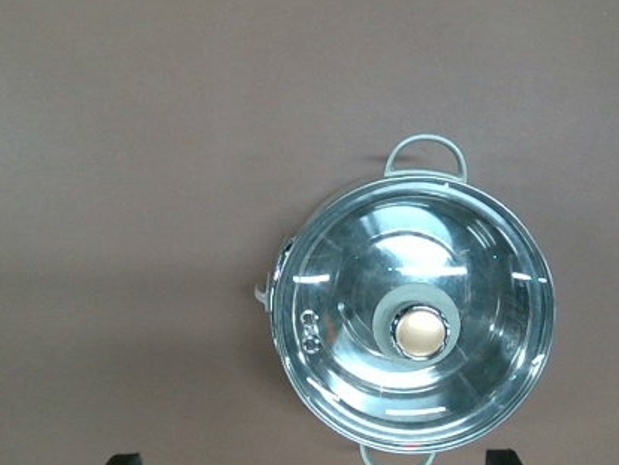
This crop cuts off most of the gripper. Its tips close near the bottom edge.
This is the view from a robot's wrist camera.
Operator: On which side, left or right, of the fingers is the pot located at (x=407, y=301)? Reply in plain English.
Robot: To line up with the pot located at (x=407, y=301), the gripper must shift right.
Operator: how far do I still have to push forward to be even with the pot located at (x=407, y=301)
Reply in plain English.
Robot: In the gripper's forward direction, the gap from the tips to the pot located at (x=407, y=301) measures 293 mm.
